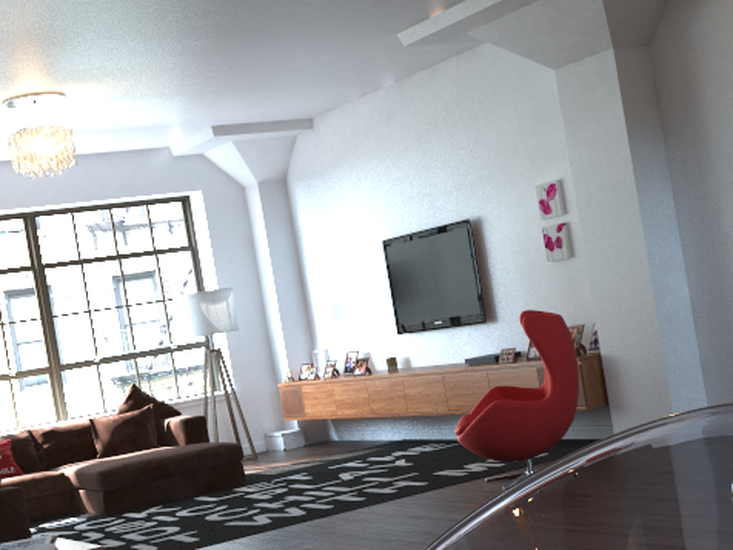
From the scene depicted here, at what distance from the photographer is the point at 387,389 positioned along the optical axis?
36.6 ft

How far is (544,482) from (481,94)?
916 cm

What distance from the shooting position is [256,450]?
13.1 m

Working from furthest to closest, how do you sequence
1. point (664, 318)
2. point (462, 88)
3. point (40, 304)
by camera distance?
point (40, 304)
point (462, 88)
point (664, 318)

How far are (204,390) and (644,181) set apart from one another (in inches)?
212

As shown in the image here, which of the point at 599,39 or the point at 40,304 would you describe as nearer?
the point at 599,39

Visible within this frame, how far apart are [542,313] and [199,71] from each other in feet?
9.94

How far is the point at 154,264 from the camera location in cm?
1314

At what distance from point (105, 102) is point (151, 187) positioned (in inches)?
108

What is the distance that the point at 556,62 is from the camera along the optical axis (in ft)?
29.6

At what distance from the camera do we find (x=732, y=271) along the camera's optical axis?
27.4 ft

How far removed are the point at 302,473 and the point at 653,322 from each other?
129 inches

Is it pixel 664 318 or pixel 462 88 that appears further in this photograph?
pixel 462 88

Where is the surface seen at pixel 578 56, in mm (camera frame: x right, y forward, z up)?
(1371, 8830, 1412)

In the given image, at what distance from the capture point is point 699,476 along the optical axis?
125 centimetres

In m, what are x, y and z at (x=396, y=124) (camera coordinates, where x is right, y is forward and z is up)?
(0.25, 11.39, 1.25)

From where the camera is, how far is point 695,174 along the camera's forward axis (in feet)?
27.9

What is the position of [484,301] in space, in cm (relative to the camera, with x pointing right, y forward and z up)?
(92, 1063, -21)

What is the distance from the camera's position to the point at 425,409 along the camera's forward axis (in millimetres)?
10704

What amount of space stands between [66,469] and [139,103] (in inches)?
113

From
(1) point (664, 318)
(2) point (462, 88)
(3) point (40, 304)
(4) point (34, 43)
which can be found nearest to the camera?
(4) point (34, 43)

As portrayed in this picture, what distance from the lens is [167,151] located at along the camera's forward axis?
13.0 metres
